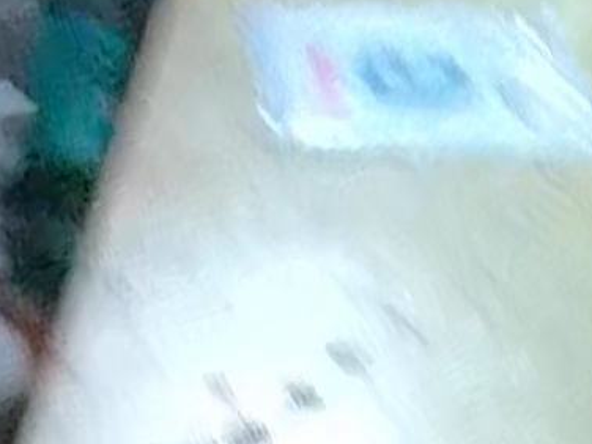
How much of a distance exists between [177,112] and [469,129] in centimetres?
19.9

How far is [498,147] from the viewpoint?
72.2 centimetres

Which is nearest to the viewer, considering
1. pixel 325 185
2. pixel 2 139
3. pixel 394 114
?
pixel 325 185

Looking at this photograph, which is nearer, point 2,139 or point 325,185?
point 325,185

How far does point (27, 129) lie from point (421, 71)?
0.81 meters

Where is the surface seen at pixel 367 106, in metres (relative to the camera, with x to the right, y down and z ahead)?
(0.048, -0.078, 0.743)

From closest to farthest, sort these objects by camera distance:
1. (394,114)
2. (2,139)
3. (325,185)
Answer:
1. (325,185)
2. (394,114)
3. (2,139)

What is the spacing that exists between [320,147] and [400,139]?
61 millimetres

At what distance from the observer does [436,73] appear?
2.569 feet

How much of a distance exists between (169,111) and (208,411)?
0.23 metres

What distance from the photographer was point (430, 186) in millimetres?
693

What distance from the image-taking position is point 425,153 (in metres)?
0.72

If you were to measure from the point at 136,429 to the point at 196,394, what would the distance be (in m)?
0.04

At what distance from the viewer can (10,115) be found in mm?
1430

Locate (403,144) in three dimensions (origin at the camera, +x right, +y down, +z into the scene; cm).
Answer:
(7.1, -5.1, 72.5)

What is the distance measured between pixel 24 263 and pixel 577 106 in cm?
113.5

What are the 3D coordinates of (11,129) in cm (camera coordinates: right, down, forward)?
(-37.2, -12.0, 145.7)

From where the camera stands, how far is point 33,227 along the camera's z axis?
5.396 ft

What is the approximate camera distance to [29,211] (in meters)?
1.62

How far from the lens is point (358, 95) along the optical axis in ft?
2.46

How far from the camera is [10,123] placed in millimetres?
1442

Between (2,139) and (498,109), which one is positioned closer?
(498,109)

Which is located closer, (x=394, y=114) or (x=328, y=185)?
(x=328, y=185)
